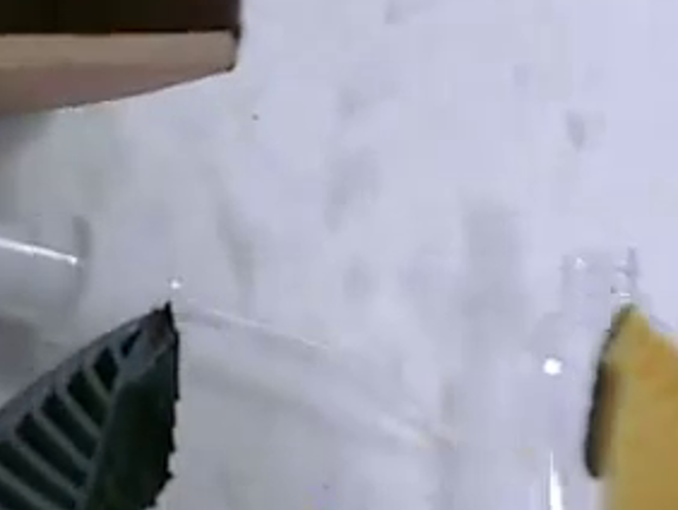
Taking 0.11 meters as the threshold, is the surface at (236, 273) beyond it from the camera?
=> yes
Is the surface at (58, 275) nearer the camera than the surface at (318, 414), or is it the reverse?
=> the surface at (58, 275)
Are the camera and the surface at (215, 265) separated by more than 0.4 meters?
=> no
